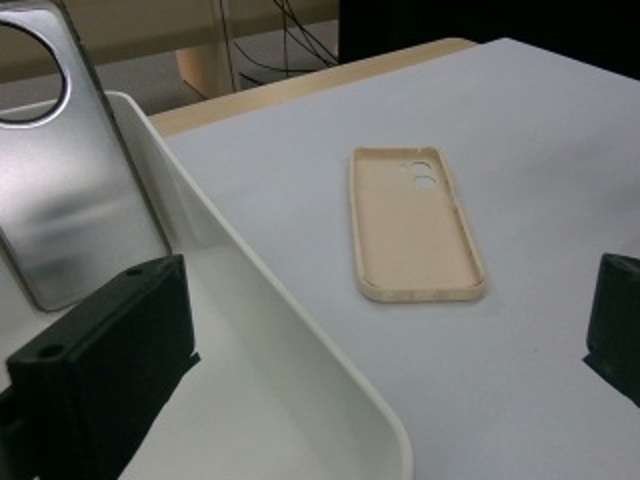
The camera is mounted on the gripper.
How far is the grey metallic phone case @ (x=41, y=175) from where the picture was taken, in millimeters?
Roughly 252 mm.
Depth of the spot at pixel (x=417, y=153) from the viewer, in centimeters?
I'd say 38.0 cm.
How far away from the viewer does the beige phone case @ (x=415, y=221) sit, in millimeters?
Maybe 317 mm.
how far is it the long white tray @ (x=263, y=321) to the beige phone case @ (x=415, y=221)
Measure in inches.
Roughly 6.7 in in a straight line.
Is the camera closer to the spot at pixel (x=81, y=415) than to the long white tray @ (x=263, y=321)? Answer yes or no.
yes
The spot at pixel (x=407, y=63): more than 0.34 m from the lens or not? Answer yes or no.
yes
